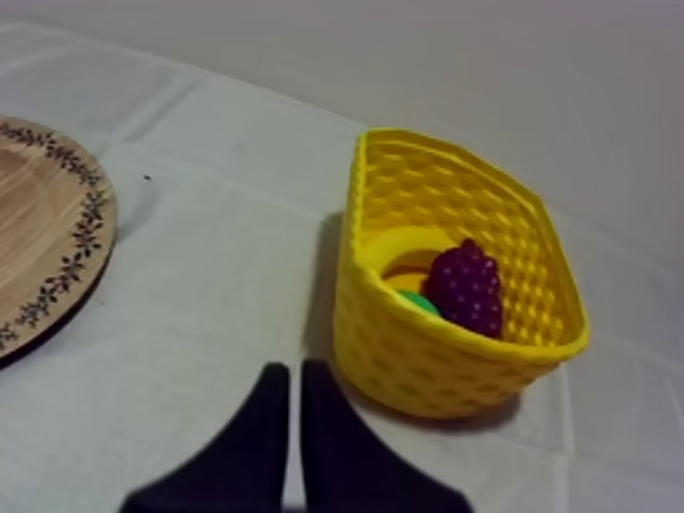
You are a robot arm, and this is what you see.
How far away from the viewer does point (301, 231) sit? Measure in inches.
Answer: 18.1in
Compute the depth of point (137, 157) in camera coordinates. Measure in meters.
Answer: 0.459m
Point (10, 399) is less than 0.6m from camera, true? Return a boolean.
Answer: True
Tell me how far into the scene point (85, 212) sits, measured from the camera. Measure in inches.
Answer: 14.8in
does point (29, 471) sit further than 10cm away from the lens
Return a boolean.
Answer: True
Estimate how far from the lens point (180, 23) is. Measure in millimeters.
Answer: 603mm
